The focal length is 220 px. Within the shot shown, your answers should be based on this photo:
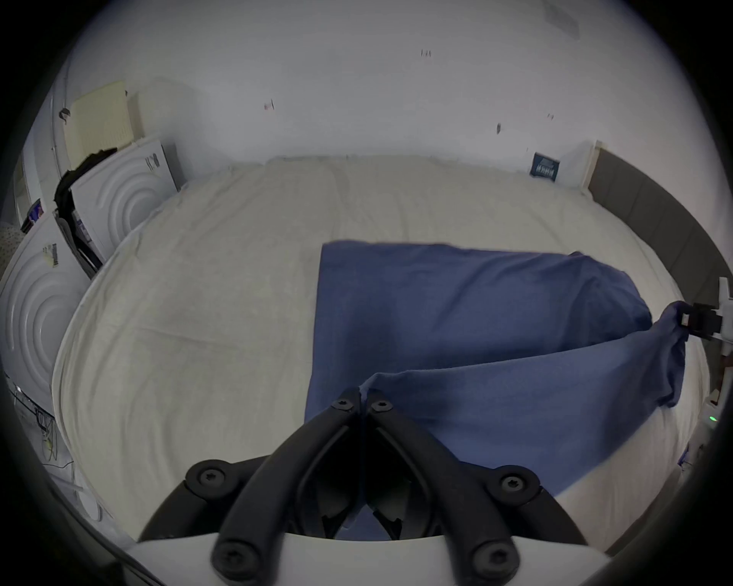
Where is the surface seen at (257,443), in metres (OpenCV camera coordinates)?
(-0.090, 0.123, 0.137)

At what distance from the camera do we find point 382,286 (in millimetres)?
240

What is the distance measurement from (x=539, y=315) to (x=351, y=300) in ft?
0.74

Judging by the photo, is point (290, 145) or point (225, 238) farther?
point (290, 145)

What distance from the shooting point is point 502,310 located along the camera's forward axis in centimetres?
21.3

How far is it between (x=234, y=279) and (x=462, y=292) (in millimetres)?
287

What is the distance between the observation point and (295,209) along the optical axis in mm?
379

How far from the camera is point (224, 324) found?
213mm

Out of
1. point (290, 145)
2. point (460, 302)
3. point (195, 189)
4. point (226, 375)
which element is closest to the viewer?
point (226, 375)

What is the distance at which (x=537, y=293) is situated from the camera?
0.743 feet

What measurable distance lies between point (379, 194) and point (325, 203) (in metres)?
0.11

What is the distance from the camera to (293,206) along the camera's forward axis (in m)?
0.39

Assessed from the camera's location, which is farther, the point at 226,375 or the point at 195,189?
the point at 195,189

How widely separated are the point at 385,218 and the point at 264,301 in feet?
0.74

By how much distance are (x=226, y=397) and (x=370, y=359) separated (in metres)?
0.14

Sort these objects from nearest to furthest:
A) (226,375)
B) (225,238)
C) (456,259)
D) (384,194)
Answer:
(226,375) → (456,259) → (225,238) → (384,194)

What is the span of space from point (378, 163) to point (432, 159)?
0.25m

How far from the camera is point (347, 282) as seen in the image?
0.811 feet

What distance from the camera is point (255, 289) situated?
9.70 inches

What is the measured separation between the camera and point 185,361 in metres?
0.18

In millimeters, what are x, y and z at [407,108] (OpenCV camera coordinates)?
(161, -741, 649)

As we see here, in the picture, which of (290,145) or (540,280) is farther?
(290,145)

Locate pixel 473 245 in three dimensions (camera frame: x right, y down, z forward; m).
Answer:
(0.160, -0.073, 0.298)
